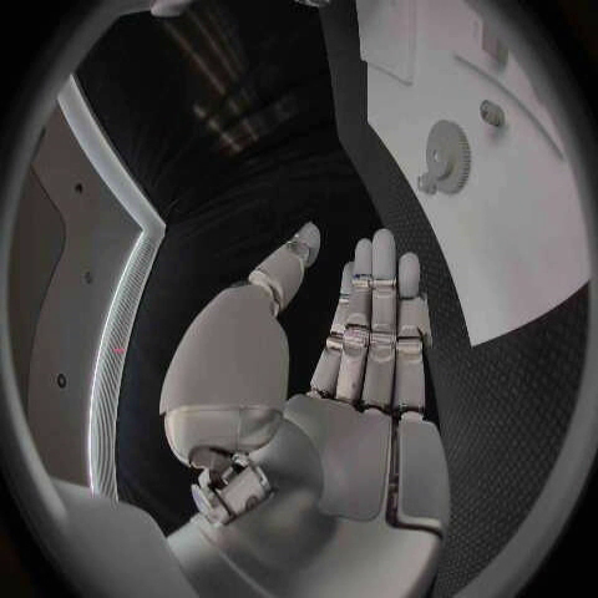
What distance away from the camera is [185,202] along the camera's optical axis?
1.29 metres

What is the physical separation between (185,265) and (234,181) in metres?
0.64

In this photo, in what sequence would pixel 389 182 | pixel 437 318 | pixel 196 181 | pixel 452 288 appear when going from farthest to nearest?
pixel 196 181, pixel 389 182, pixel 437 318, pixel 452 288

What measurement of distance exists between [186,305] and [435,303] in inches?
45.20

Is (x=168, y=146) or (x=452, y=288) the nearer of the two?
(x=452, y=288)

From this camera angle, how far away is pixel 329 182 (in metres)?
0.90

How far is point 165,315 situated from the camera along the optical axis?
37.80 inches

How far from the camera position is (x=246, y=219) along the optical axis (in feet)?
3.24

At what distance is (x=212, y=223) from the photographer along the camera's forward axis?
3.579 feet

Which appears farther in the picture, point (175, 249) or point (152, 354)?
point (175, 249)

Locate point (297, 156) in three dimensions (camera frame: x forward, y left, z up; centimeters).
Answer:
(105.0, 3.5, 81.0)

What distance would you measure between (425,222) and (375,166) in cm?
17.3

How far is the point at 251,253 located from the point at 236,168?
76.9cm

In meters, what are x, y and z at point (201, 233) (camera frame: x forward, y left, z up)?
(1.101, 0.742, 0.391)

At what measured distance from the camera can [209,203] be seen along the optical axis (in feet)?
3.94

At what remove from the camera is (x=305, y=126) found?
965 mm

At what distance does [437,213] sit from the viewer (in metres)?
0.15

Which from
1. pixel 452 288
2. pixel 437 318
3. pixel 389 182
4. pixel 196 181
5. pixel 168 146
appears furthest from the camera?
pixel 196 181

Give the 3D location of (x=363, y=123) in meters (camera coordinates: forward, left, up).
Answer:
(0.275, -0.128, 0.297)

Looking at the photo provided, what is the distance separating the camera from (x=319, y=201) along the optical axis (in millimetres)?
873

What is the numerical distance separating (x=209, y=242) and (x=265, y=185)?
0.49 meters

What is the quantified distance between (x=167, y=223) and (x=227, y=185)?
804 millimetres
